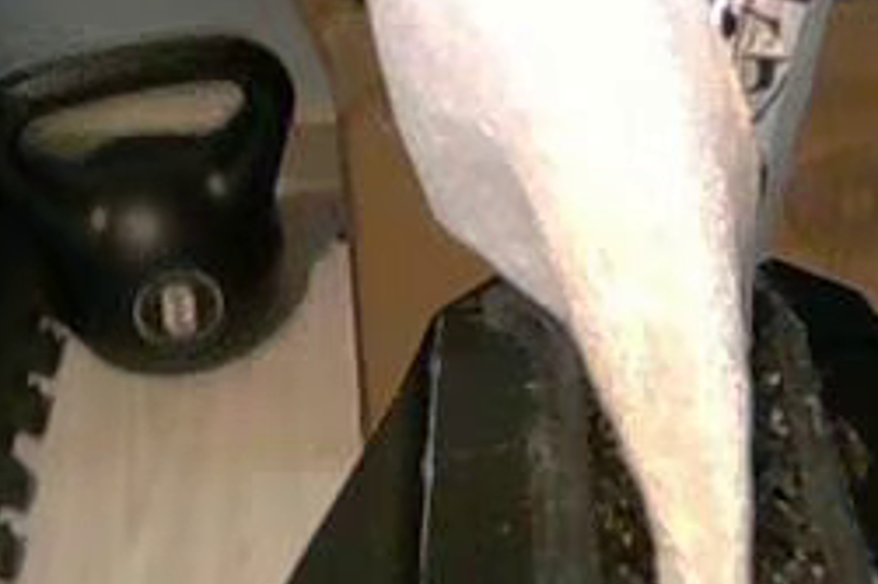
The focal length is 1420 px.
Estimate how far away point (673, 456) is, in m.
0.067
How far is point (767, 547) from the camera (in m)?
0.064
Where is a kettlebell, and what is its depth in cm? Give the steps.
Location: (152, 218)
Endpoints: (1, 202), (274, 202)
Span in pixels = 274 - 1 = 273 px
Actual span ≈ 17.3 cm
Distance from the camera = focal length × actual span / span in pixels = 1420 × 17.3 / 273 = 90.0 cm
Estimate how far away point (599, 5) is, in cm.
7.5
